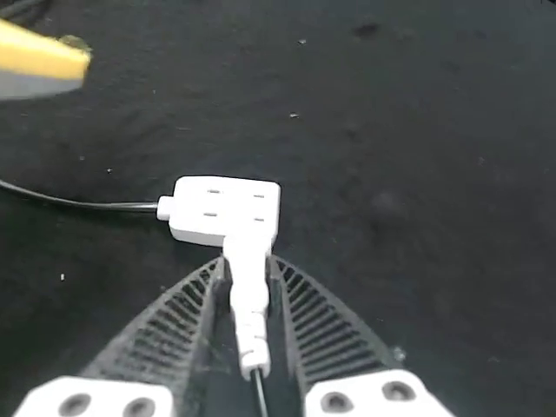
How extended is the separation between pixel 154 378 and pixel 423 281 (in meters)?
0.154

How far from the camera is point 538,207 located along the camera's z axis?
8.96 inches

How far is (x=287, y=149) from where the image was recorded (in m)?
0.215

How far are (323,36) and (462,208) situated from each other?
135mm

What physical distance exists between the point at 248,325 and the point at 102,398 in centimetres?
4.5

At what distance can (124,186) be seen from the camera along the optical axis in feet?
0.635

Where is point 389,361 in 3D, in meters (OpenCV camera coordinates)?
(0.024, 0.033, 0.083)

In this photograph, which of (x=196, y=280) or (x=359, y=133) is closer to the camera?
(x=196, y=280)

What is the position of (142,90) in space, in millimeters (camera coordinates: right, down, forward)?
(-71, -61, 216)

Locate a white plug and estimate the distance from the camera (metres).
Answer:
(246, 304), 0.113 metres

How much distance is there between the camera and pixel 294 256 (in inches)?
7.56

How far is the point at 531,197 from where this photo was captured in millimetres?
229

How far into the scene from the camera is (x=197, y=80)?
0.736ft

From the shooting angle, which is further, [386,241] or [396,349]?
[386,241]

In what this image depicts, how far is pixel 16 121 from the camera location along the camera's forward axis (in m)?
0.198

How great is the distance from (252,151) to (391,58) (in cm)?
11.7

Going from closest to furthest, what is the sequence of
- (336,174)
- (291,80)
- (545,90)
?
(336,174) → (291,80) → (545,90)

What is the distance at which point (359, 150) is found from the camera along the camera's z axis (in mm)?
222
